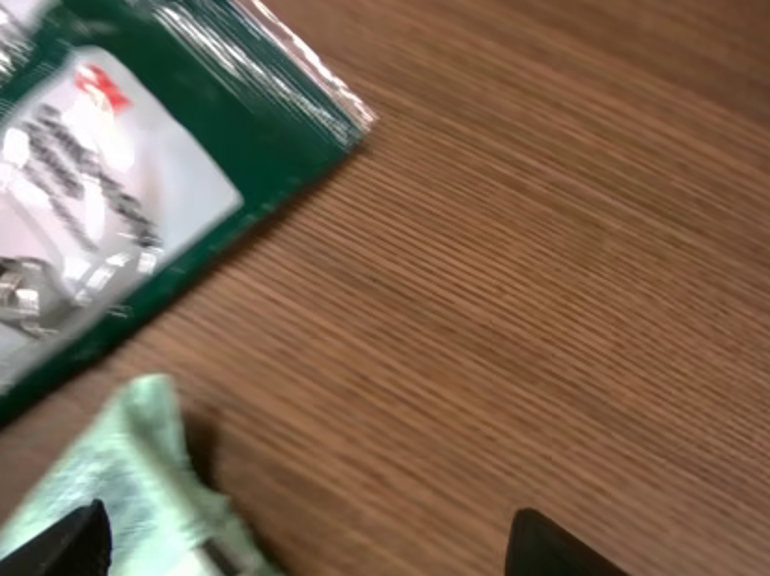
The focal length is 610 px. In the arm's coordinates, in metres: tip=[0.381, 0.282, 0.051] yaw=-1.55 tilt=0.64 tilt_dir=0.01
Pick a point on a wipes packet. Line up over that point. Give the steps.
Wipes packet: pixel (12, 146)
Spot straight below the gripper: (305, 501)
Gap right in the image ~ -0.081 m
Gap up in the image ~ 0.093 m
Image right, in the arm's axes = (cos(yaw), sin(yaw)) = (cos(-1.55), sin(-1.55)) = (0.021, -1.000)
Image up, in the arm's axes = (-sin(yaw), cos(yaw)) = (1.000, 0.021)
Move = gap right * image right + gap up * image up = -0.081 * (0.021, -1.000) + 0.093 * (1.000, 0.021) = (0.091, 0.083) m
New position = tip + move = (0.381, 0.282) + (0.091, 0.083) = (0.472, 0.365) m
Length of the move = sqrt(0.091**2 + 0.083**2) = 0.123 m
Already lined up (within 0.02 m)? 0.123 >= 0.02, so no
